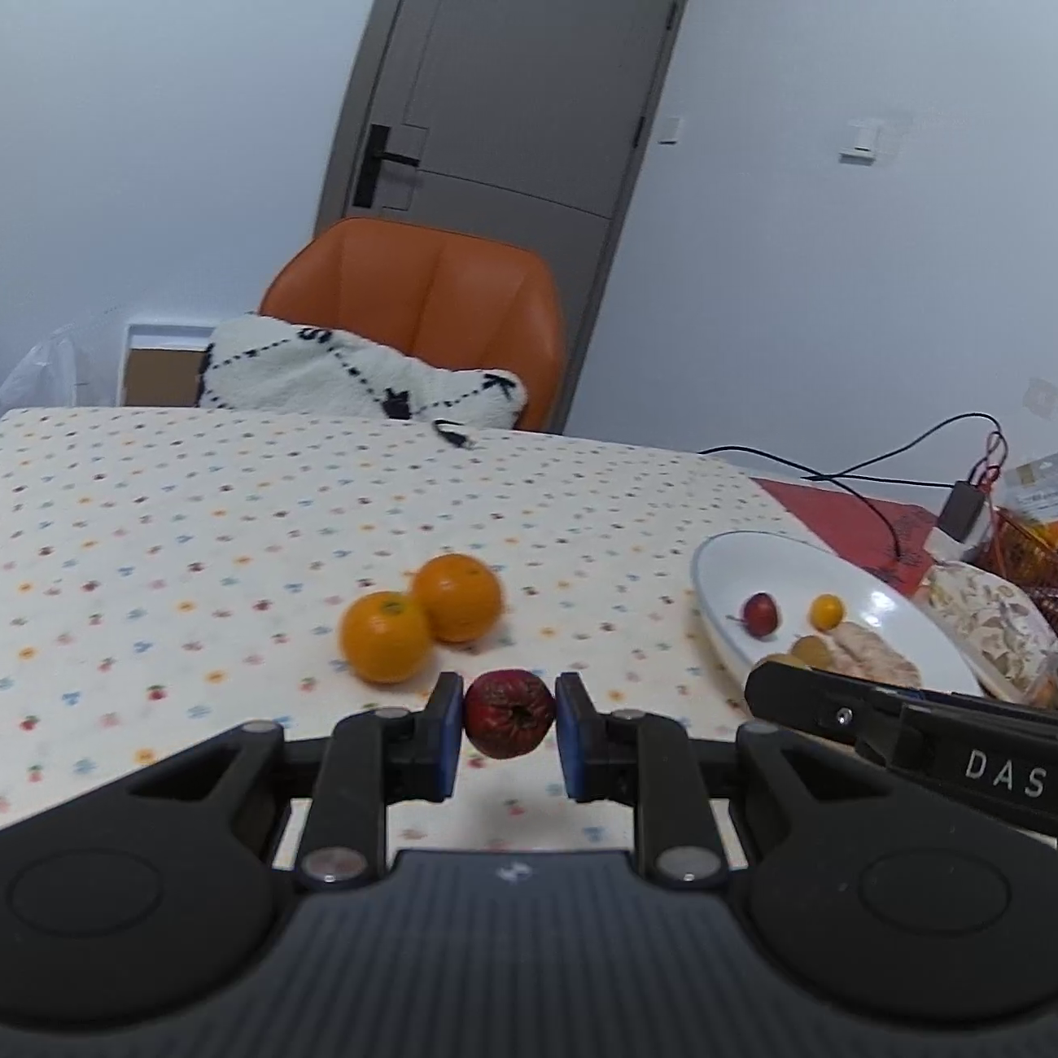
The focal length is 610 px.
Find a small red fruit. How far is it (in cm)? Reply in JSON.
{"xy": [508, 703], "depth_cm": 13.8}
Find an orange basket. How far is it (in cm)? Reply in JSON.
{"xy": [1014, 553], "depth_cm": 60.2}
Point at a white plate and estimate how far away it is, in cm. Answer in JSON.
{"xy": [733, 567], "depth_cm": 36.9}
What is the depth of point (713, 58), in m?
1.230
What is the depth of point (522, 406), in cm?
86.8
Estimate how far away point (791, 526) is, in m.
0.534
